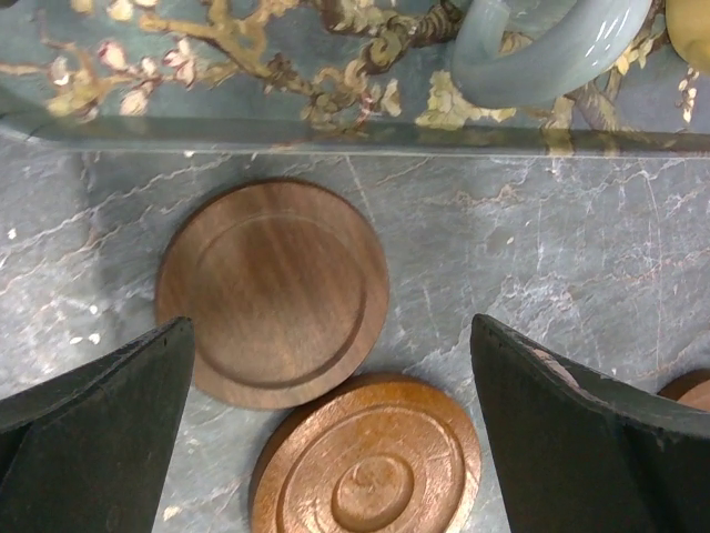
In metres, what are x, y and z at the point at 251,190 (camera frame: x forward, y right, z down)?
(0.168, -0.037, -0.027)

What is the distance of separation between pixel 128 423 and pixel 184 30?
0.405ft

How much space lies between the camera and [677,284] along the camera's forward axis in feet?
0.89

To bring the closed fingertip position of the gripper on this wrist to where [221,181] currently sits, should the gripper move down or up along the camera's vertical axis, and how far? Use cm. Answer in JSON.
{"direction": "up", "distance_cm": 4.9}

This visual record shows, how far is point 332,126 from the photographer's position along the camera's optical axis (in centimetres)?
17.7

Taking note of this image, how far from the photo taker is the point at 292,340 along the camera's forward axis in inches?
7.31

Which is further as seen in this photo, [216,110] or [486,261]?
[486,261]

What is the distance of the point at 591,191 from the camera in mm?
235

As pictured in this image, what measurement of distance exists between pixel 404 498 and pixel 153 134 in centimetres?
18.7

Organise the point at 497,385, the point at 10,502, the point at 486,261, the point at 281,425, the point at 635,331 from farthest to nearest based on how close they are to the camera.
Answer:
the point at 635,331
the point at 486,261
the point at 281,425
the point at 497,385
the point at 10,502

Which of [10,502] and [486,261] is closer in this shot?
[10,502]

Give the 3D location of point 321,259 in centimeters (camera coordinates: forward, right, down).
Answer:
(18.3, -1.3, -0.3)

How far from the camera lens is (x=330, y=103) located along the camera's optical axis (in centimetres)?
17.6

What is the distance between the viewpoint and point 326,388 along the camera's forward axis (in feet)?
0.64

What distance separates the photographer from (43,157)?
14.8cm

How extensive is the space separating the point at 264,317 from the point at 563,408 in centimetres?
11.6

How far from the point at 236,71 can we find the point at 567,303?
0.618 feet

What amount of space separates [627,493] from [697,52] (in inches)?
8.48

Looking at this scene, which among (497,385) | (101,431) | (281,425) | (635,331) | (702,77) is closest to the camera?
(101,431)

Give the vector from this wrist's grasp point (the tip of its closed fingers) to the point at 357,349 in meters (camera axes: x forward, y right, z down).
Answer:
(0.047, 0.009, 0.015)

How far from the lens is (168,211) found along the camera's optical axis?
0.17m

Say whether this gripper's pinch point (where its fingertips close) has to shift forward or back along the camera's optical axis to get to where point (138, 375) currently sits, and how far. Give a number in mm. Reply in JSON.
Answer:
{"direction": "back", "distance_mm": 45}

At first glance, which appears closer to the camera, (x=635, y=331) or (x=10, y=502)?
(x=10, y=502)

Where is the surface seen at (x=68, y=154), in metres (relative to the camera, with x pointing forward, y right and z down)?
(0.150, -0.092, -0.036)

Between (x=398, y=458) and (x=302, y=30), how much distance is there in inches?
7.04

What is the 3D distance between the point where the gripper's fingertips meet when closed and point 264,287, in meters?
0.04

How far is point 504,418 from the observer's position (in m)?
0.12
